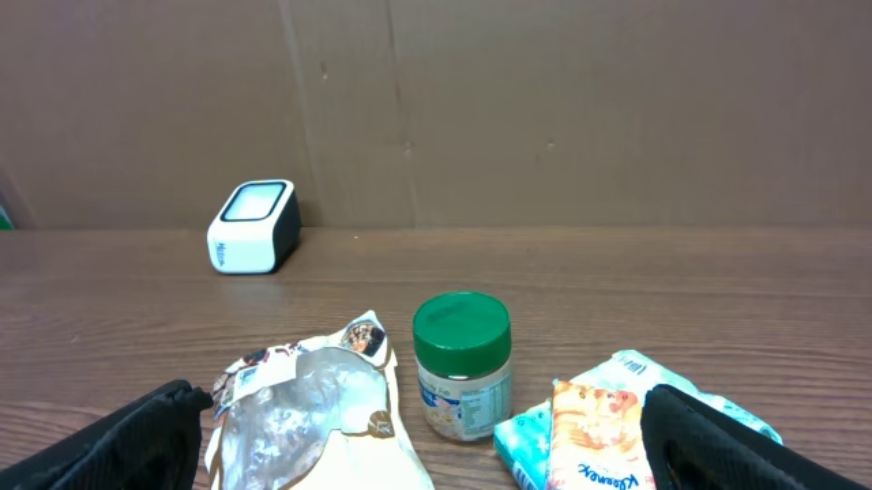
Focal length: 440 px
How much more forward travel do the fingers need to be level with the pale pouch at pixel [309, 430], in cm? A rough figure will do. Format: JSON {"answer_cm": 14}
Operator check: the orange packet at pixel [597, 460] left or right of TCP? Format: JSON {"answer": "right"}
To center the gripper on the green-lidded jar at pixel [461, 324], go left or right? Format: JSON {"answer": "right"}
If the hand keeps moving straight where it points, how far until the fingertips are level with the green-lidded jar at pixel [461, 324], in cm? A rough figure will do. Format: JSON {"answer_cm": 17}
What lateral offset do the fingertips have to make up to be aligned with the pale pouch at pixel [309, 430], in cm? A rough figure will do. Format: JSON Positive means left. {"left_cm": 8}
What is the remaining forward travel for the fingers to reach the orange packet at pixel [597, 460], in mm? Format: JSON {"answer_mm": 91}
